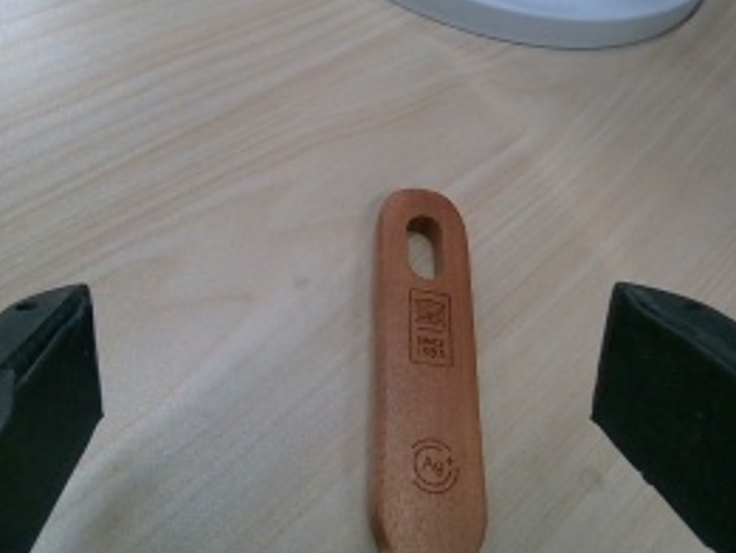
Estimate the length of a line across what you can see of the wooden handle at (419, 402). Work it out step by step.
Actual span ~ 2.4 cm
Opposite edges: (376, 402), (477, 402)
Apparent span = 477 - 376 = 101 px
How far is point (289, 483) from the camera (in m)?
0.137
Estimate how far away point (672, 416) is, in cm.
7.9
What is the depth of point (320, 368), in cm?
15.2
